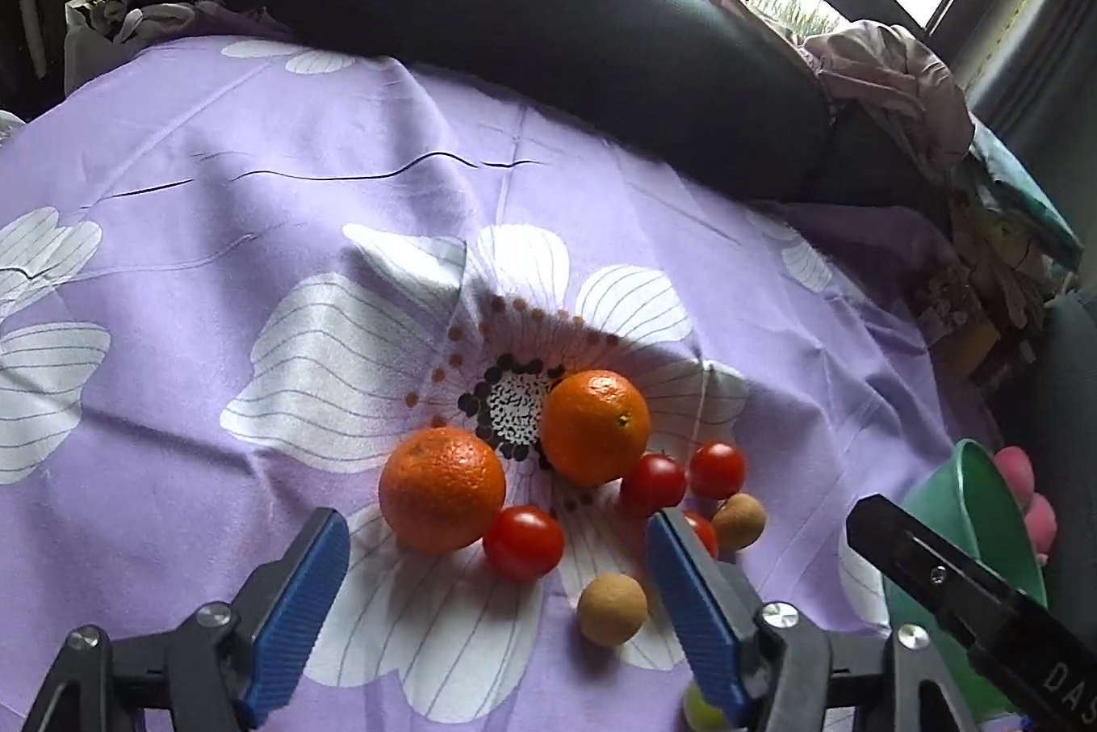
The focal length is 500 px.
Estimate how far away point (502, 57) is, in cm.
43.2
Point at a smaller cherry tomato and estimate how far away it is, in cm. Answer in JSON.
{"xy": [658, 480], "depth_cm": 19.5}
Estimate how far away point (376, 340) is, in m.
0.193
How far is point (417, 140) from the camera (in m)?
0.299
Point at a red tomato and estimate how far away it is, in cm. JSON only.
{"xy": [524, 545], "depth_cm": 15.8}
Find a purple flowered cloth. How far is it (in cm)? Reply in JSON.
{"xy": [178, 323], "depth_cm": 17.5}
